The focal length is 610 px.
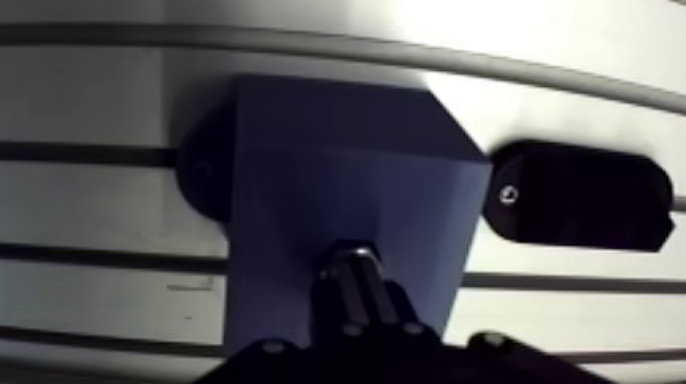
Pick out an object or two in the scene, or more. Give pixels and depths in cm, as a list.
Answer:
- dark blue block (346,178): 17.2 cm
- dark bolt (348,253): 17.8 cm

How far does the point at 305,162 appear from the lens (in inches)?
6.59

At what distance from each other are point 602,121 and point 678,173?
0.060 m

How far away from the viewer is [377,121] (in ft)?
0.636

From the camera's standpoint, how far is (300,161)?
16.7cm

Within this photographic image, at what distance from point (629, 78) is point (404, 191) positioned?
0.457 feet

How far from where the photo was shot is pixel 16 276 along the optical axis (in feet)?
0.820

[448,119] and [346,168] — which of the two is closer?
[346,168]

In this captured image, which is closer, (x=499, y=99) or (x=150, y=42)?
(x=150, y=42)

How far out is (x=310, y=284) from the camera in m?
0.184

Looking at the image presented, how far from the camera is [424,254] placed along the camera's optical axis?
18.6 centimetres

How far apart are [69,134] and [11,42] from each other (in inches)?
1.75

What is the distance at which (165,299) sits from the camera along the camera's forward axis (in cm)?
26.5

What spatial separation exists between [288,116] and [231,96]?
0.051m

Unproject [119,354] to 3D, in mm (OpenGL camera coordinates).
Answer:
(-109, -80, -279)

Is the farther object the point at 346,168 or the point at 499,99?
the point at 499,99

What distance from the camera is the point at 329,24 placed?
0.721 ft

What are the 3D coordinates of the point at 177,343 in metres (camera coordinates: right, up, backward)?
(-0.081, -0.075, -0.286)
